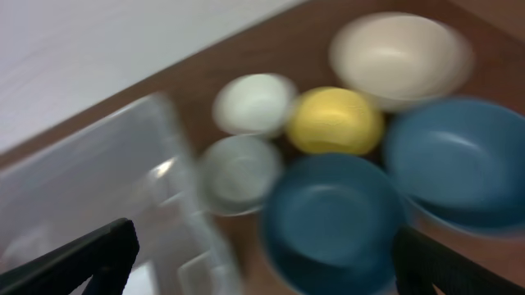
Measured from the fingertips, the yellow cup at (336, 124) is 0.35 m away.
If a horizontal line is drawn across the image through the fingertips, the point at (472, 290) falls below it.
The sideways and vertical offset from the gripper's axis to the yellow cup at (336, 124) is 0.12 m to the right and 0.07 m down.
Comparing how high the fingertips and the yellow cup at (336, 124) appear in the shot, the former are lower.
